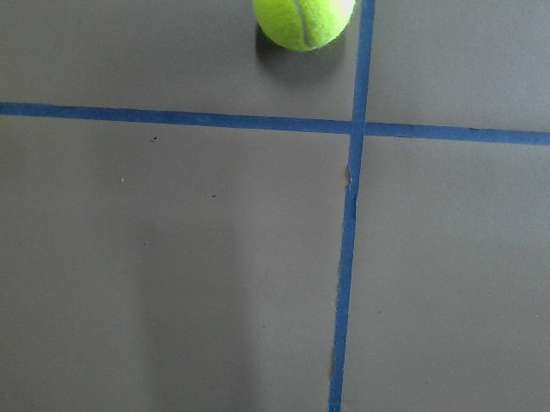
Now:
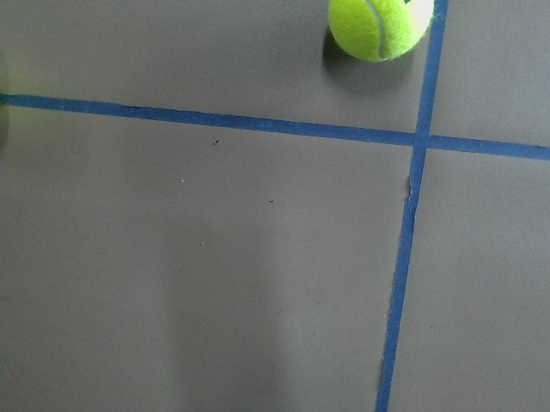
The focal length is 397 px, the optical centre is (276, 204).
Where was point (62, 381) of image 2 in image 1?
[13, 390]
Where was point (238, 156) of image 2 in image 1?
[177, 152]
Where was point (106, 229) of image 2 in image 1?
[48, 233]
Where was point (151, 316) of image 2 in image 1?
[100, 318]
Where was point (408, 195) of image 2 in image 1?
[348, 183]
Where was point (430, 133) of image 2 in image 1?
[366, 120]
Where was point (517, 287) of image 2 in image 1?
[460, 267]
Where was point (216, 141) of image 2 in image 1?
[154, 137]
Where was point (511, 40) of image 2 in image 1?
[440, 25]
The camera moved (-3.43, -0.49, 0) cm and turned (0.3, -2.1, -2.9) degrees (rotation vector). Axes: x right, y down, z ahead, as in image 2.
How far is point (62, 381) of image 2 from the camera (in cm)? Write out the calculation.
Same point in image 1: (13, 390)
Lens distortion: small
Without the rotation = (13, 390) rotated by (-0.3, 2.1, 2.9) degrees = (24, 375)
Shift in x = 24 - 62 = -38 px
Pixels from centre = 24 - 276 = -252 px
Depth = (focal length × move right - pixels from centre × move ahead) / shift = (397 × (-3.43) - (-252) × 0) / (-38) = (-1361.71 - 0) / (-38) = -1361.71 / (-38) = 35.8 cm
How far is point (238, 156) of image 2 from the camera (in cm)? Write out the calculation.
Same point in image 1: (177, 152)
Lens distortion: small
Without the rotation = (177, 152) rotated by (-0.3, 2.1, 2.9) degrees = (195, 150)
Shift in x = 195 - 238 = -43 px
Pixels from centre = 195 - 276 = -81 px
Depth = (focal length × move right - pixels from centre × move ahead) / shift = (397 × (-3.43) - (-81) × 0) / (-43) = (-1361.71 - 0) / (-43) = -1361.71 / (-43) = 31.7 cm
